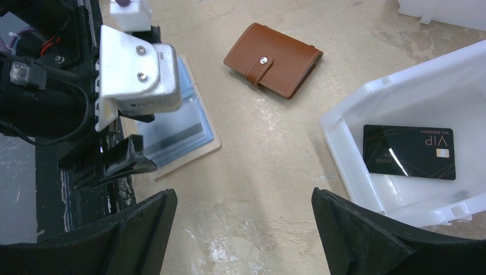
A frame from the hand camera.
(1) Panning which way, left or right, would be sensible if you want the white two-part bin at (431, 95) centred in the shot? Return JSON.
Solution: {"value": "right"}
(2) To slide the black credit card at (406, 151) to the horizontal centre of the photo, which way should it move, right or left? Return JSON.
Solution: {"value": "left"}
